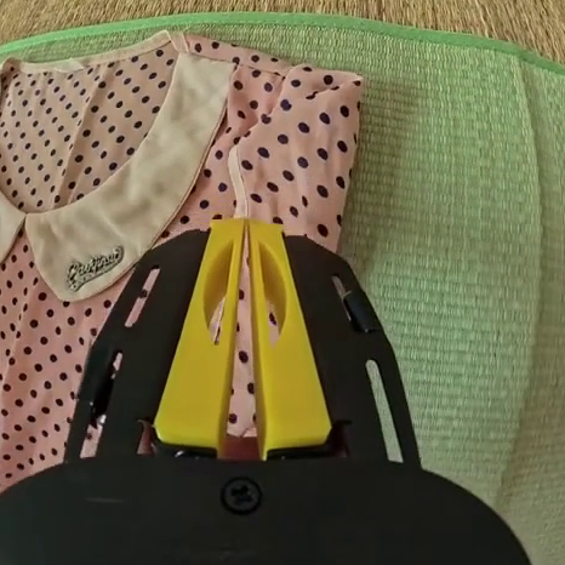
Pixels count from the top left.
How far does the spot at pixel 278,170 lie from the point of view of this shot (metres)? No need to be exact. Approx. 0.20 metres
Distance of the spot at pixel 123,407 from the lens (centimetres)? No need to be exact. Approx. 6 centimetres
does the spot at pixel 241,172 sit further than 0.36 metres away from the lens No
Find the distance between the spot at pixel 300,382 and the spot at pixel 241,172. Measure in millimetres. Approx. 162 millimetres
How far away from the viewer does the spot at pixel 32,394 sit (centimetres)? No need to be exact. Approx. 22 centimetres
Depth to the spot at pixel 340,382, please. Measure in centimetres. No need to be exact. Approx. 7 centimetres
